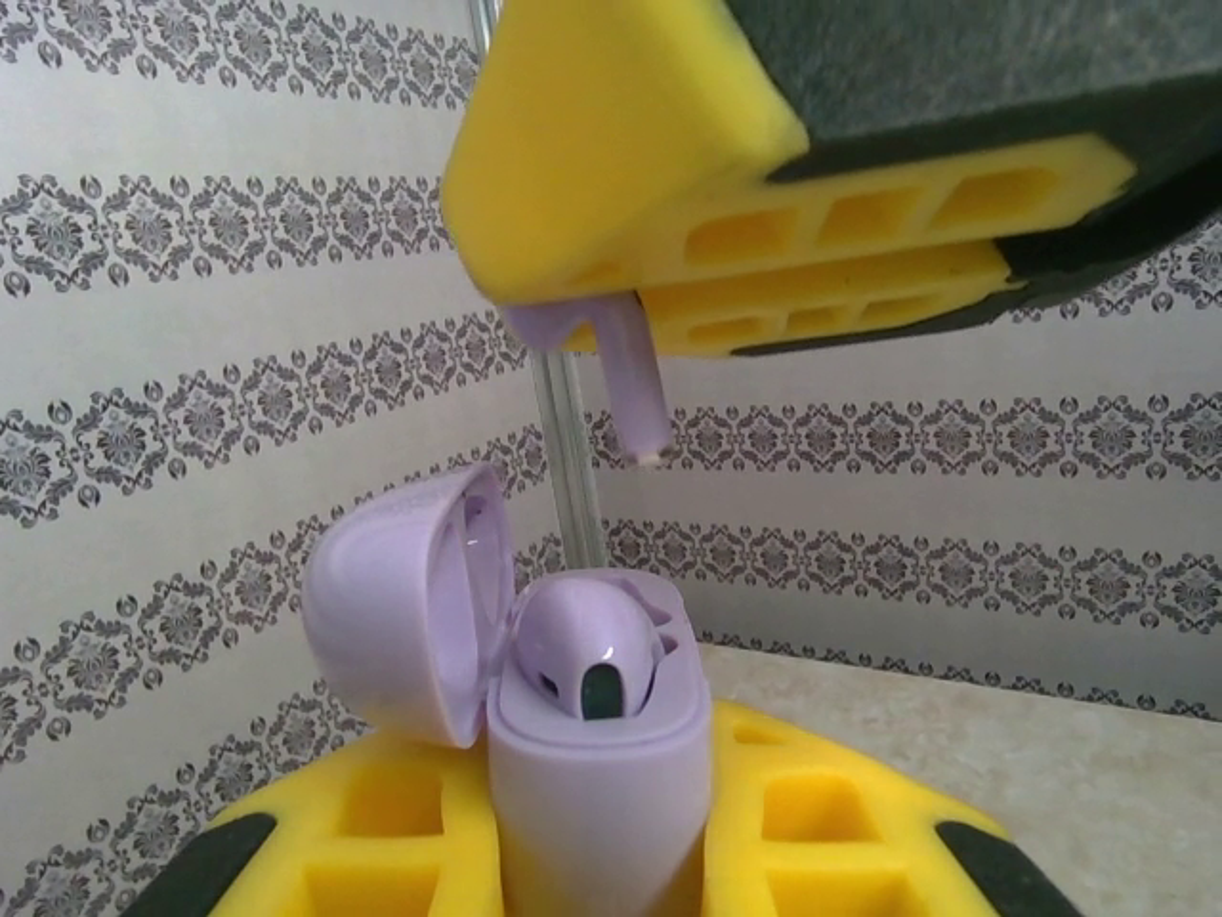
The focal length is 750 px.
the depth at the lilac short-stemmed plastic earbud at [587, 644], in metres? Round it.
0.06 metres
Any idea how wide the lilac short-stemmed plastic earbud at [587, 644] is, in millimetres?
13 millimetres
